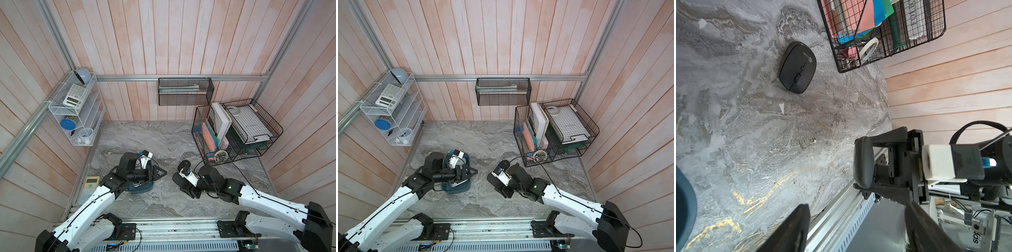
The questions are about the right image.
Approach-axis distance from fingertips to the box at (863, 164), please. 5.7 cm
how far left-right is the box at (863, 164) relative to the hand 0.7 cm to the right
